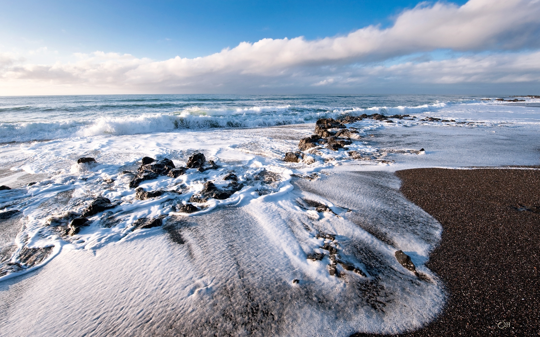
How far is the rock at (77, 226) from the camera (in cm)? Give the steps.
Opposite edges: (83, 217), (68, 234)
True size ≈ 30.7 cm
Apparent size = √((83 − 68)² + (234 − 217)²) = 23 px
Focal length ≈ 230 px
Distance = focal length × true size ÷ apparent size = 230 × 30.7 ÷ 23 = 307.0 cm
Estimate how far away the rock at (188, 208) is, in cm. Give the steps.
Opposite edges: (179, 208), (198, 208)
True size ≈ 29.5 cm
Apparent size = 198 − 179 = 19 px
Distance = focal length × true size ÷ apparent size = 230 × 29.5 ÷ 19 = 357.1 cm
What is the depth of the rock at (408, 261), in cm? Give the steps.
Opposite edges: (395, 252), (419, 275)
True size ≈ 33.7 cm
Apparent size = √((419 − 395)² + (275 − 252)²) = 33 px
Distance = focal length × true size ÷ apparent size = 230 × 33.7 ÷ 33 = 234.9 cm
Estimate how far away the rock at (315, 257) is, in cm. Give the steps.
Opposite edges: (306, 257), (324, 255)
True size ≈ 19.3 cm
Apparent size = √((324 − 306)² + (257 − 255)²) = 18 px
Distance = focal length × true size ÷ apparent size = 230 × 19.3 ÷ 18 = 246.6 cm
